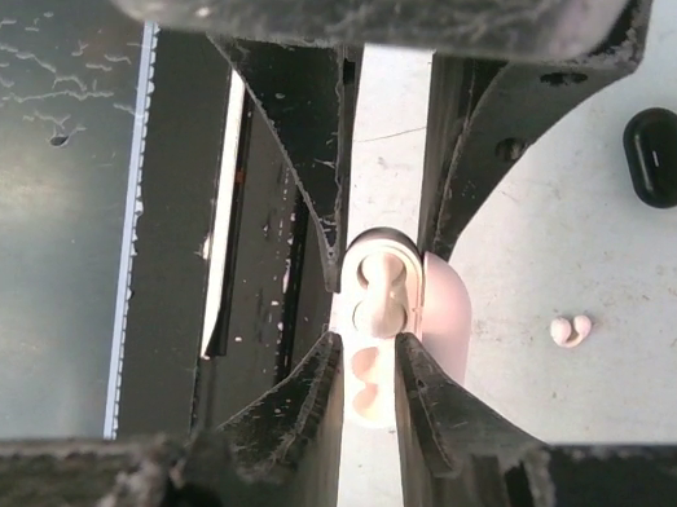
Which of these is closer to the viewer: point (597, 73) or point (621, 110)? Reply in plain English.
It looks like point (597, 73) is nearer.
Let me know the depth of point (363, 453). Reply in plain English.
Roughly 40.7 centimeters.
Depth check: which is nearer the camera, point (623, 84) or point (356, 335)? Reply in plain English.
Point (356, 335) sits closer.
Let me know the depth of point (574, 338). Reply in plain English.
Point (574, 338) sits about 37.8 centimeters away.
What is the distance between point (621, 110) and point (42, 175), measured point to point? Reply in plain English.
Around 42.6 centimeters, point to point.
